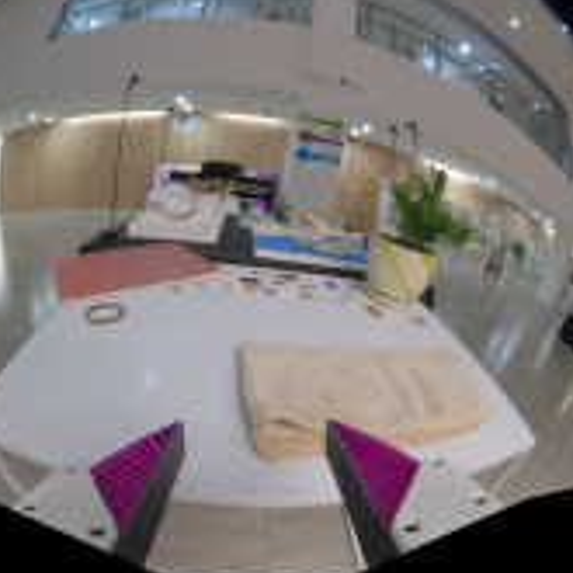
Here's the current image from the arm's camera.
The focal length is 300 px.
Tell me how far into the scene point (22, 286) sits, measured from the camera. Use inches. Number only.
76.3

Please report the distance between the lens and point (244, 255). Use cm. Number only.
93.6

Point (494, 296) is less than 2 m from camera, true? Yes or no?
No

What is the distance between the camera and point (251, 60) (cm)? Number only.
289.0

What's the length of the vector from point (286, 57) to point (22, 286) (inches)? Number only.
148.5

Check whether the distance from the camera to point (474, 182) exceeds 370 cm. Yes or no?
Yes

